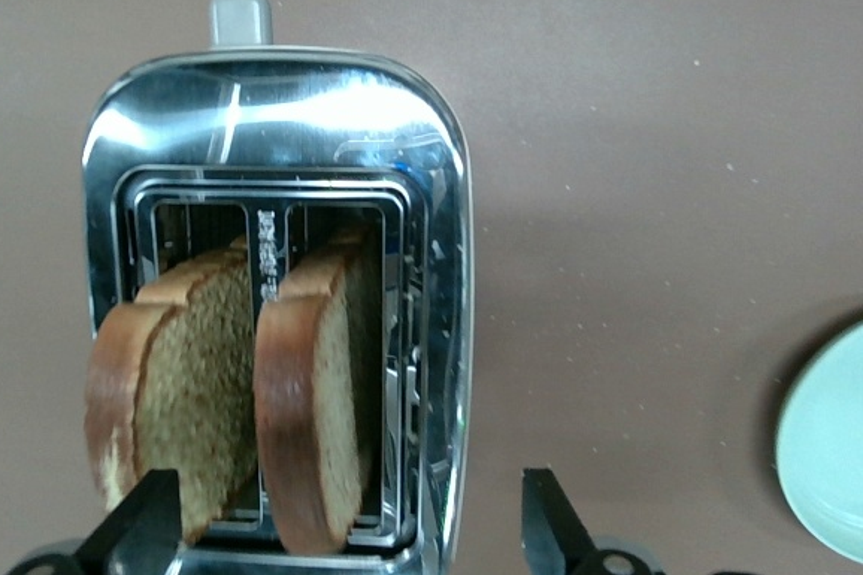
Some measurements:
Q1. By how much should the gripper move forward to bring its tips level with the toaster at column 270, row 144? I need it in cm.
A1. Approximately 5.4 centimeters

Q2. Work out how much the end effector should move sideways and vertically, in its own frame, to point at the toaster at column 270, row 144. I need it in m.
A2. Left: 0.033 meters / up: 0.101 meters

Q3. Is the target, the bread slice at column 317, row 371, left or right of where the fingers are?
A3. Left

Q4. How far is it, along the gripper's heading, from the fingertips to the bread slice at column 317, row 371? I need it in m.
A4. Approximately 0.028 meters

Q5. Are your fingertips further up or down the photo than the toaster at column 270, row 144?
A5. Down

